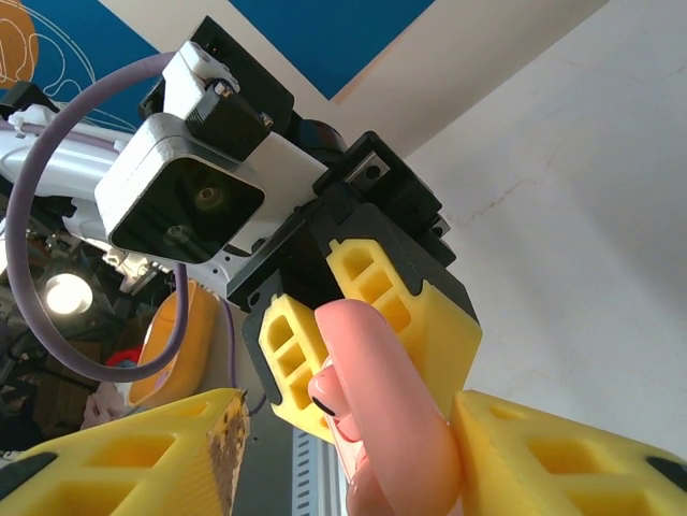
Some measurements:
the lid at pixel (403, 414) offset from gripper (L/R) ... right 0.4 inches
